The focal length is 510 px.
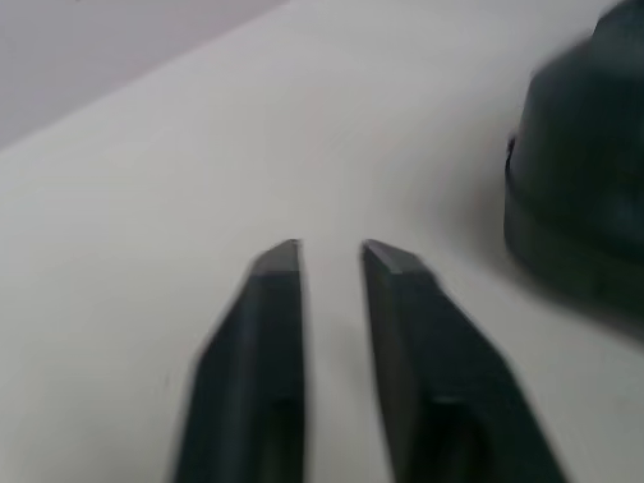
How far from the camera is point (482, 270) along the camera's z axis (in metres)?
0.151

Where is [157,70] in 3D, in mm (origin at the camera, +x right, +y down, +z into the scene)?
(-89, -93, 266)

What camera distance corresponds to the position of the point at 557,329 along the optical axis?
13.8 centimetres

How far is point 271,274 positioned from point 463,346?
30mm

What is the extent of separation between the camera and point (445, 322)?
0.072 metres

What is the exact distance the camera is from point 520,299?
0.474 ft

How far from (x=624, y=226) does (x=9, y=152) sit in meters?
0.236

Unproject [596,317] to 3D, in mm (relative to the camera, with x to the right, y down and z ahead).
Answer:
(74, 21, 141)

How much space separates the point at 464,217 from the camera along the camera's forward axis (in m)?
0.163

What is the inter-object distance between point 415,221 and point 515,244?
0.030 meters

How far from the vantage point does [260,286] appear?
75mm

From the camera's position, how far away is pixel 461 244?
0.513 feet

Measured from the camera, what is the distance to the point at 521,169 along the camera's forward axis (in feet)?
0.478

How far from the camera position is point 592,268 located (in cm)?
13.6

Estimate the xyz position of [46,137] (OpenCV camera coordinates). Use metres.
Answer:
(-0.127, -0.048, 0.224)
